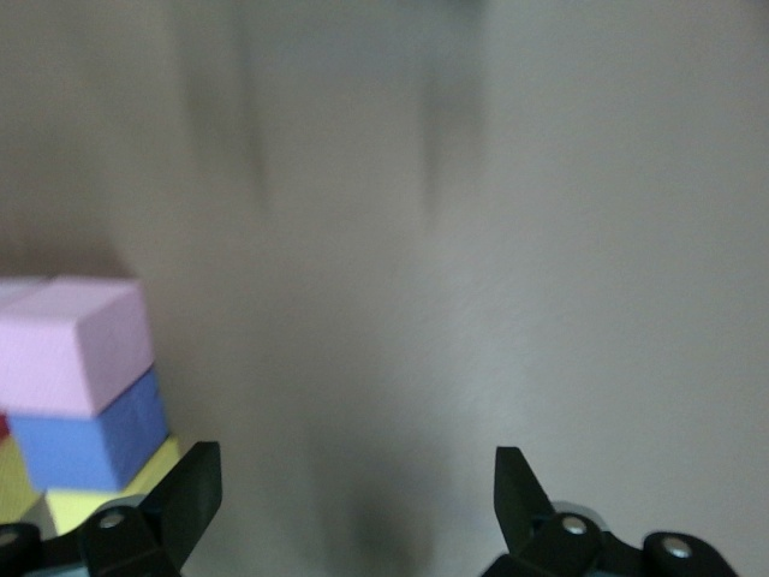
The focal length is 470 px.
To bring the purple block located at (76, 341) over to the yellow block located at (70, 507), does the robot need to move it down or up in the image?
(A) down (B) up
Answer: (A)
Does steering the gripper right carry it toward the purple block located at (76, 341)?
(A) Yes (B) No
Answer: (B)
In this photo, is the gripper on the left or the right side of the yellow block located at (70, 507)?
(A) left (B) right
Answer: (B)
